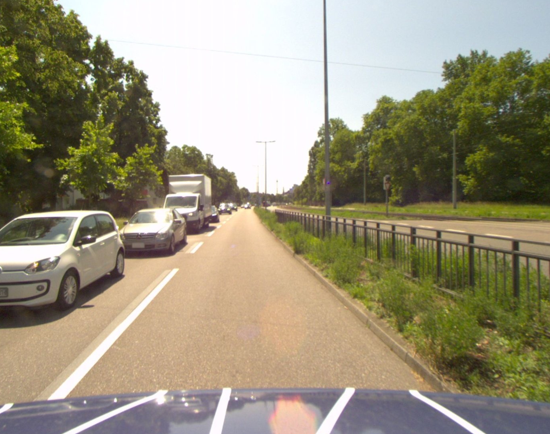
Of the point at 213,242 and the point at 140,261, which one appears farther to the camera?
the point at 213,242

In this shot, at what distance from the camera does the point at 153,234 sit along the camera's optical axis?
10728 mm

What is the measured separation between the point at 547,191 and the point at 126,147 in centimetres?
5332

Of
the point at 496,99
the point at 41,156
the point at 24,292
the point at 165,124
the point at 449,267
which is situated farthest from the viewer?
the point at 496,99

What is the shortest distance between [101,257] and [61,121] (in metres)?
19.6

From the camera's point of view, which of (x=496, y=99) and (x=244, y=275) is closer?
(x=244, y=275)

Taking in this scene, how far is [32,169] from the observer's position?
2097 centimetres

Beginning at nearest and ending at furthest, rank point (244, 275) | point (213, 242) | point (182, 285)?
point (182, 285) < point (244, 275) < point (213, 242)

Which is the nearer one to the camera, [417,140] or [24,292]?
[24,292]

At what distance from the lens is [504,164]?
59130 millimetres

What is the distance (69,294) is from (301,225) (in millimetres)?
11058

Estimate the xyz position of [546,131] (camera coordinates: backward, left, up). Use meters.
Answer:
(-52.97, -34.85, 11.37)

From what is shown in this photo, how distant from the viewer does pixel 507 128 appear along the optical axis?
58661 mm

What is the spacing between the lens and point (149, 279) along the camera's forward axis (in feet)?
26.1

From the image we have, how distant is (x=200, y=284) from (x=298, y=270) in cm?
258

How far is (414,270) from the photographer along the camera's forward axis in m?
6.13

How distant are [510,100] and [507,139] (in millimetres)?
7216

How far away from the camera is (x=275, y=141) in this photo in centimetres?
4285

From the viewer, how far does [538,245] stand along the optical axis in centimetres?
1424

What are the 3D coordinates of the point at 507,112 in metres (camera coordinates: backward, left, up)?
(-58.72, -33.54, 15.53)

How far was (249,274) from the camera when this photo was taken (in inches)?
334

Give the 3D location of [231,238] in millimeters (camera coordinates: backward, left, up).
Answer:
(-16864, 2191, -990)

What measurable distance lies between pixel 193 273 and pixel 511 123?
61013mm
